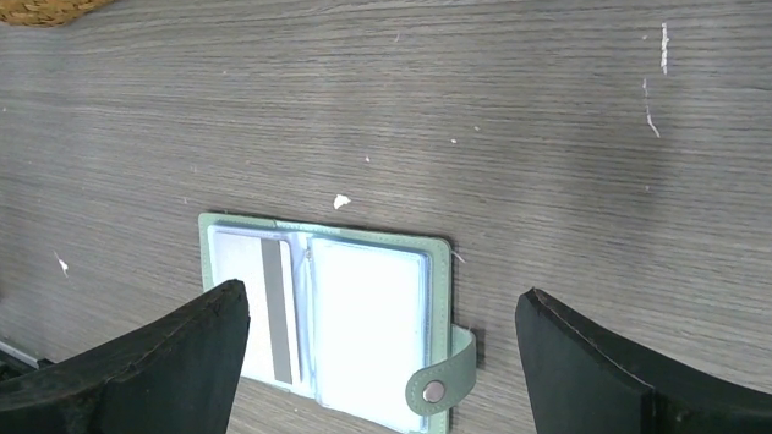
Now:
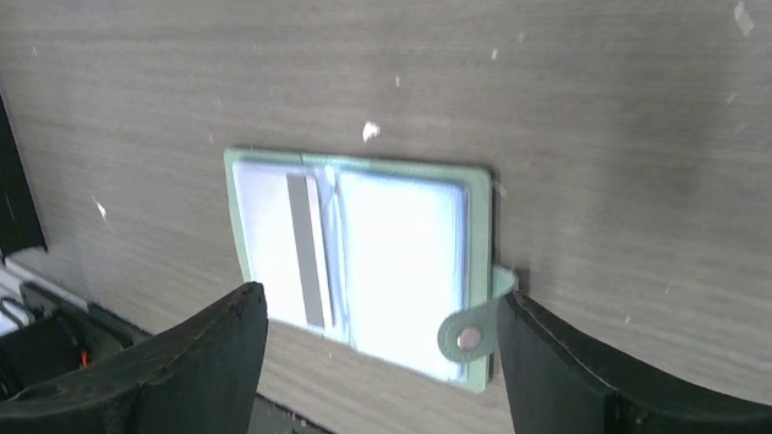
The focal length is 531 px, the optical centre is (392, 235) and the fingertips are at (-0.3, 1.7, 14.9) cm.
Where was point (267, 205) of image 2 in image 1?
[240, 266]
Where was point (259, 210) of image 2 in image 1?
[232, 271]
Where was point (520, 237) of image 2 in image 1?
[476, 300]
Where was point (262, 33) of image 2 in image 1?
[241, 109]
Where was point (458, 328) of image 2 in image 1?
[424, 382]
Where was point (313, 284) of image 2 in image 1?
[283, 342]
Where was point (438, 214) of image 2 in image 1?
[404, 278]
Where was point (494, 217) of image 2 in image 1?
[454, 281]
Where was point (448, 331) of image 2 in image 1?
[415, 385]
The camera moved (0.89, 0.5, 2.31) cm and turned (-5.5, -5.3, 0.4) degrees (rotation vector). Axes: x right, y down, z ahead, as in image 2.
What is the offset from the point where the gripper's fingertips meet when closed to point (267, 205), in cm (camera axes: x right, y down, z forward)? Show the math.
In image 1: (240, 266)
Lens distortion: small
With the camera's turn undone = (240, 266) rotated by (5.5, 5.3, -0.4) degrees = (292, 216)
Disparity in x = 292 - 267 = 25 px
Pixels from centre = 292 - 392 = -100 px
Depth = (focal length * move right - pixels from centre * move ahead) / disparity = (531 * 0.89 - (-100) * 2.31) / 25 = (472.59 - (-231)) / 25 = 703.59 / 25 = 28.1 cm
Right of the camera = (x - centre x) * depth / focal length = (267 - 392) * 28.1 / 531 = -6.6 cm
Down from the camera = (y - centre y) * depth / focal length = (205 - 235) * 28.1 / 531 = -1.6 cm
Offset = (right, down, depth) - fingertips = (-6.6, -1.6, 28.1) - (-0.3, 1.7, 14.9) = (-6.3, -3.3, 13.2) cm
Between the fingers? no
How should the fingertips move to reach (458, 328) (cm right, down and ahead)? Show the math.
In image 1: (424, 382)
Lens distortion: small
With the camera's turn undone = (424, 382) rotated by (5.5, 5.3, -0.4) degrees = (473, 329)
Disparity in x = 473 - 458 = 15 px
Pixels from centre = 473 - 392 = 81 px
Depth = (focal length * move right - pixels from centre * move ahead) / disparity = (531 * 0.89 - 81 * 2.31) / 15 = (472.59 - 187.11) / 15 = 285.48 / 15 = 19.0 cm
Right of the camera = (x - centre x) * depth / focal length = (458 - 392) * 19.0 / 531 = 2.4 cm
Down from the camera = (y - centre y) * depth / focal length = (328 - 235) * 19.0 / 531 = 3.3 cm
Offset = (right, down, depth) - fingertips = (2.4, 3.3, 19.0) - (-0.3, 1.7, 14.9) = (2.7, 1.6, 4.1) cm
Between the fingers? no
